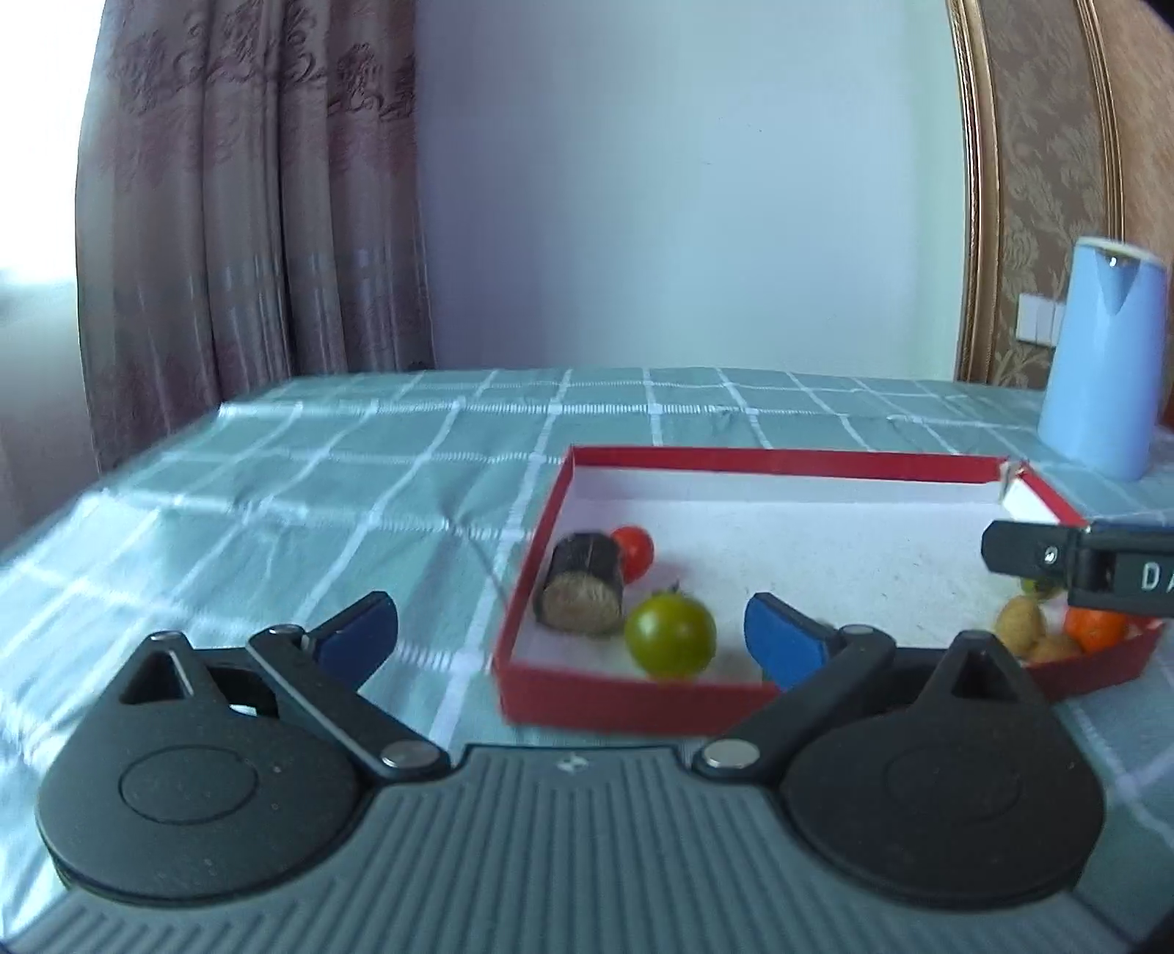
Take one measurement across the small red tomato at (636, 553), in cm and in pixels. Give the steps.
Actual span ≈ 2.5 cm
Edges: (628, 525), (642, 575)
Span in pixels = √((642 - 628)² + (575 - 525)²) = 52 px
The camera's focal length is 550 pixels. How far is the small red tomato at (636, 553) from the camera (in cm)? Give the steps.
Distance from the camera = focal length × actual span / span in pixels = 550 × 2.5 / 52 = 26.4 cm
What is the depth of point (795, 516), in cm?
30.7
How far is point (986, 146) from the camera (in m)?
0.657
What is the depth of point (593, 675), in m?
0.162
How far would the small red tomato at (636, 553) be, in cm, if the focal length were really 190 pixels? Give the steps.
Distance from the camera = focal length × actual span / span in pixels = 190 × 2.5 / 52 = 9.1 cm
